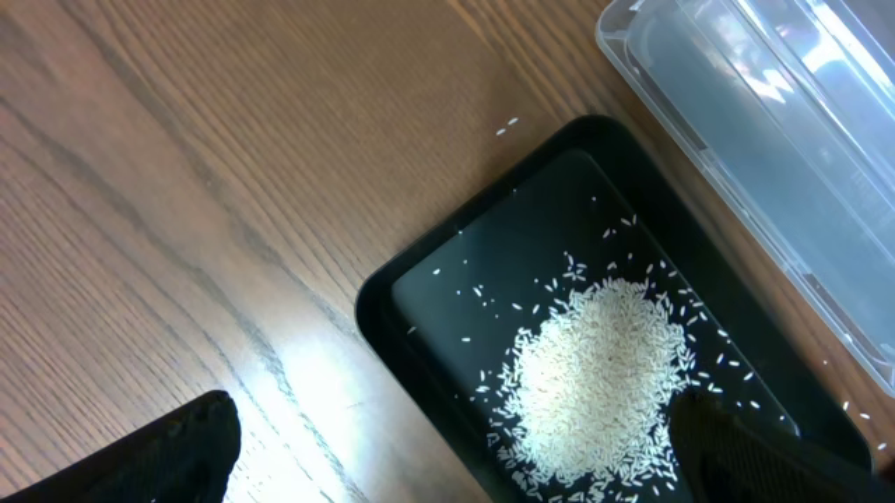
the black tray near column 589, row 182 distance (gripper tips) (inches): 9.0
